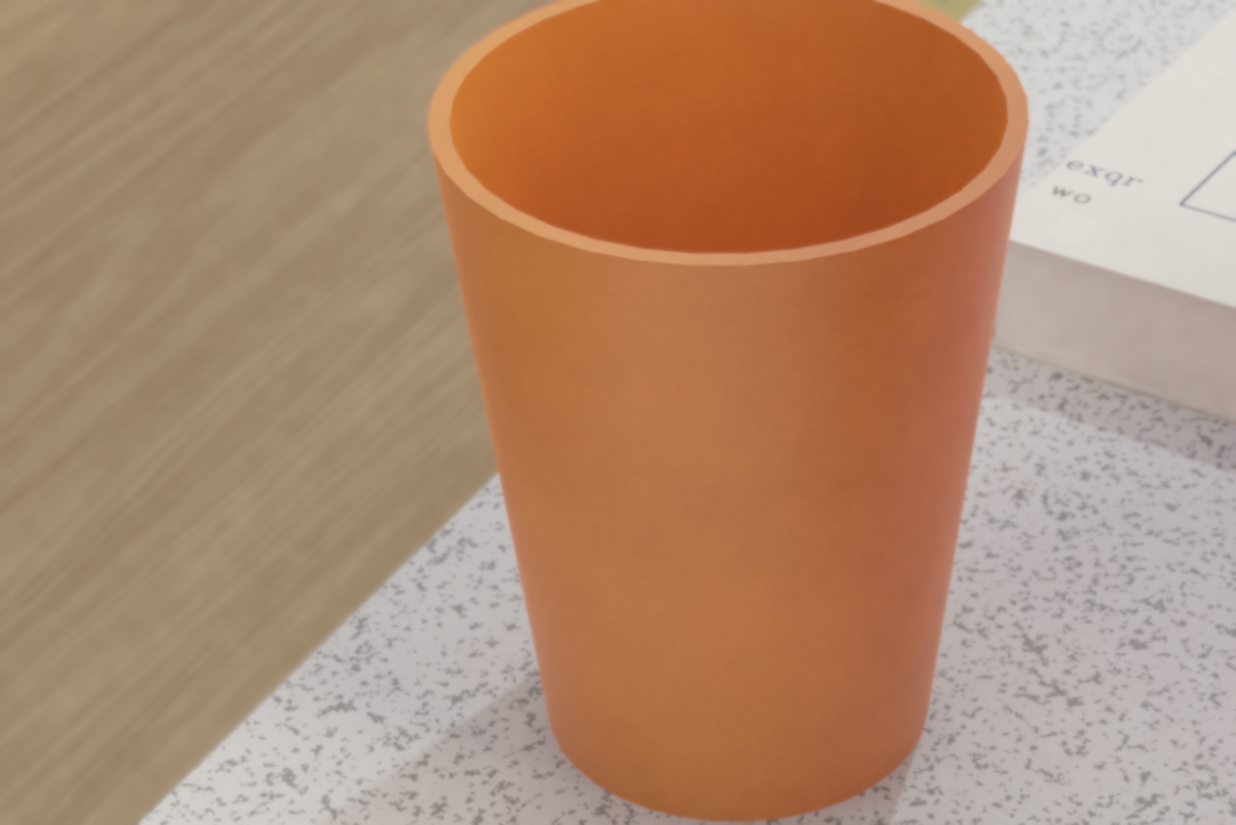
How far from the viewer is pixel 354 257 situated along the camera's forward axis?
1.054 m

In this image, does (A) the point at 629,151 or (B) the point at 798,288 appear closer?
(B) the point at 798,288

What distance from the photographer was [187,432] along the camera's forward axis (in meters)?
1.001

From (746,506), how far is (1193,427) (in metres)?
0.151

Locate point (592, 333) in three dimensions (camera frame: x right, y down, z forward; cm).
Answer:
(-0.4, -1.1, 52.8)

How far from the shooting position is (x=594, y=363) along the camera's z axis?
1.744 feet

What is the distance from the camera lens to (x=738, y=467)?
1.763 feet

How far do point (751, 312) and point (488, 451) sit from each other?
0.637m

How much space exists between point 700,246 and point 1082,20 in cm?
21.8

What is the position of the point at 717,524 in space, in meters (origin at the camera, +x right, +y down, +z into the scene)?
(0.014, 0.016, 0.544)

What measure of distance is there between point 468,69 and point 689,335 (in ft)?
0.212

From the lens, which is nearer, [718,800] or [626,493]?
[626,493]

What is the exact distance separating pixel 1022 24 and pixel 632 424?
0.933 ft

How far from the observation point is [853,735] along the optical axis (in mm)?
578

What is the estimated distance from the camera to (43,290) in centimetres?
92.7

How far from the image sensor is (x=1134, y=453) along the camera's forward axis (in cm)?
66.3

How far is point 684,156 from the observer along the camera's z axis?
595mm

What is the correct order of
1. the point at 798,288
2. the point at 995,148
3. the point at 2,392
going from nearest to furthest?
the point at 798,288 → the point at 995,148 → the point at 2,392

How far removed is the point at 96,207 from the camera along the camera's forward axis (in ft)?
3.076

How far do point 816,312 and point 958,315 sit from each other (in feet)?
0.089

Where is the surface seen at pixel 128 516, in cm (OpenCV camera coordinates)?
(-12.5, 2.7, 98.6)

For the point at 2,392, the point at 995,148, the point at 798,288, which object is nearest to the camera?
the point at 798,288
